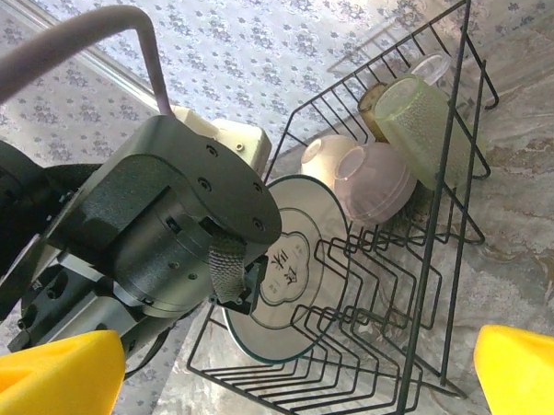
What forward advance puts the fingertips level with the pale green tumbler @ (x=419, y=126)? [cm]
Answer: approximately 27.9 cm
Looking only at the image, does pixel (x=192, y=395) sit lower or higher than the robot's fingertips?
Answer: lower
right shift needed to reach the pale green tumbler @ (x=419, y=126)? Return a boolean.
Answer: true
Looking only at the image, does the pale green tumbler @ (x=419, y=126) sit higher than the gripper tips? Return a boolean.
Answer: true
